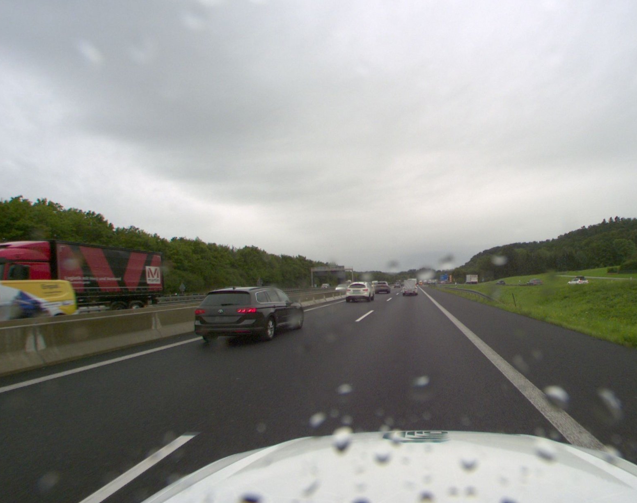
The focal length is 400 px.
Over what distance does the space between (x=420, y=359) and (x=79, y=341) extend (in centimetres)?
742

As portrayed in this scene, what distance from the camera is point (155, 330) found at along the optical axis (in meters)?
12.3

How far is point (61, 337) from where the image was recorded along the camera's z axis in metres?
9.54

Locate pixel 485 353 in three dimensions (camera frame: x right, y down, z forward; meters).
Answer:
(3.47, 2.09, 7.63)

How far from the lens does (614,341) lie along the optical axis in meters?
8.16

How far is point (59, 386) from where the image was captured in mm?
7070

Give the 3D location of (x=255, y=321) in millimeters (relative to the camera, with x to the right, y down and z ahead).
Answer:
(-1395, 1681, 10129)

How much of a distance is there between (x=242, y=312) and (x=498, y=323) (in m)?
8.58

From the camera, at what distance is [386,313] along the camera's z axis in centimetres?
1913

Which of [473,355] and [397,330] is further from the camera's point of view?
[397,330]

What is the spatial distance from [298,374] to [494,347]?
14.9 feet

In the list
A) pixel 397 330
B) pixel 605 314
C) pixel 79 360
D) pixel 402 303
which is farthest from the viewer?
pixel 402 303

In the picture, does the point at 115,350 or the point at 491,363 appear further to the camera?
the point at 115,350

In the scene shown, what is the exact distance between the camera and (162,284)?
27.6 meters

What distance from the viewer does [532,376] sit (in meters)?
5.48

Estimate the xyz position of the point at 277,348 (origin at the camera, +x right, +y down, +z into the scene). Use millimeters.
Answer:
(-884, 2289, 9817)

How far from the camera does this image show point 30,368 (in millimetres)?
8646

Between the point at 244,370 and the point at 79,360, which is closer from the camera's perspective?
the point at 244,370

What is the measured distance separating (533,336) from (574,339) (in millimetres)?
1176

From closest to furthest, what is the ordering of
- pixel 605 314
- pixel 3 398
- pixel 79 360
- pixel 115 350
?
pixel 3 398 < pixel 79 360 < pixel 115 350 < pixel 605 314

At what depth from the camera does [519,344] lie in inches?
336

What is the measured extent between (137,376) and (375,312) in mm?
13897

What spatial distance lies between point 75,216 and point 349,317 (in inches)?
2541
